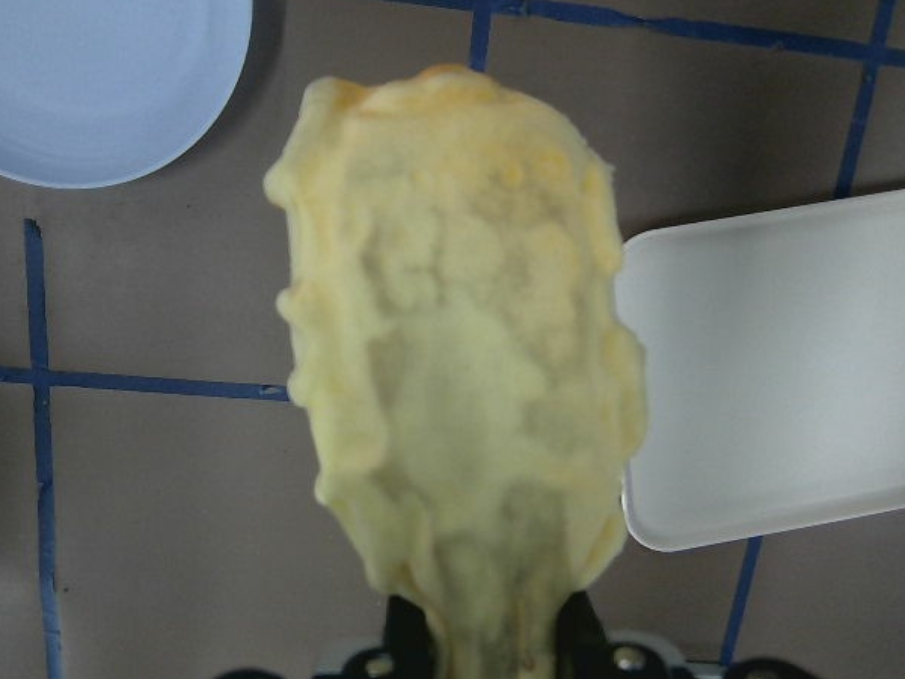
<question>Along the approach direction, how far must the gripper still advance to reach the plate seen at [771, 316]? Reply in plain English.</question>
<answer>For the fingertips to be even with the plate seen at [771, 316], the arm must advance 30 cm.</answer>
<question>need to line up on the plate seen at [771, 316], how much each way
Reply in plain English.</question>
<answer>To point right at the plate seen at [771, 316], I need to shift 21 cm right and 5 cm up.</answer>
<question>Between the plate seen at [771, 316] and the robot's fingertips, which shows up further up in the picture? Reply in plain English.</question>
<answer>In the picture, the plate seen at [771, 316] appears further up.</answer>
